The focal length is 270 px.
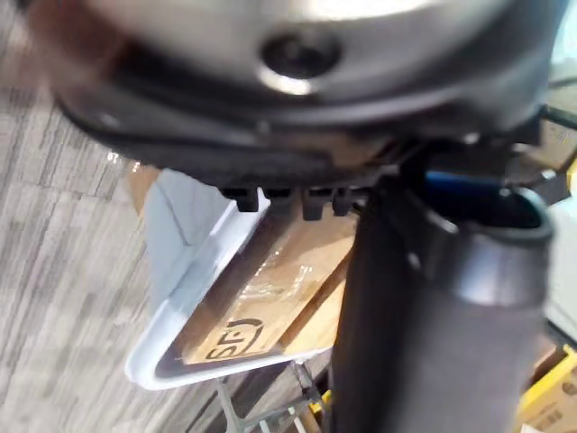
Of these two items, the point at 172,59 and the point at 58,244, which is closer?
the point at 172,59

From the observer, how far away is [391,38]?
42 millimetres

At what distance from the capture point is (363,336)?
0.06m

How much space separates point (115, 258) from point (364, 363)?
1.04 metres

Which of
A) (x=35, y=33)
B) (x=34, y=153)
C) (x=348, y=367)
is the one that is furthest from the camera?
(x=34, y=153)

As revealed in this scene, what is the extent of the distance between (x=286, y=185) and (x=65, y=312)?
3.902ft

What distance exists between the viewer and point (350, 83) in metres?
0.04

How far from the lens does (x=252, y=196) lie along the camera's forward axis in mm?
112

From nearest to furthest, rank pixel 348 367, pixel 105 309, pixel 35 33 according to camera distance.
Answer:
pixel 35 33, pixel 348 367, pixel 105 309

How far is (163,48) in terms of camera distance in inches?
1.64

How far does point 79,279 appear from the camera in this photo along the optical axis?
86.2 centimetres

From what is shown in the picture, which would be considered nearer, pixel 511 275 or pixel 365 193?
pixel 511 275

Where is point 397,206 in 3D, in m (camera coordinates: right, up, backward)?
(0.019, 0.005, -0.054)

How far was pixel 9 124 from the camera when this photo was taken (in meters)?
0.54

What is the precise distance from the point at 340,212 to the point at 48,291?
3.539 ft

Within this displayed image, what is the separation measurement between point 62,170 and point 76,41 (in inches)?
32.29

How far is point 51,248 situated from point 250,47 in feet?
3.25

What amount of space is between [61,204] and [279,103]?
894 millimetres

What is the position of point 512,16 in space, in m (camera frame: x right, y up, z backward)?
(0.032, 0.033, -0.040)

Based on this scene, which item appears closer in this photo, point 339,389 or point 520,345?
point 520,345

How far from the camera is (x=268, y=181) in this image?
75 millimetres

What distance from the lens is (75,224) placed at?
744 millimetres

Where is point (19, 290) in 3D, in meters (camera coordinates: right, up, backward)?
(-0.819, -0.172, -0.769)
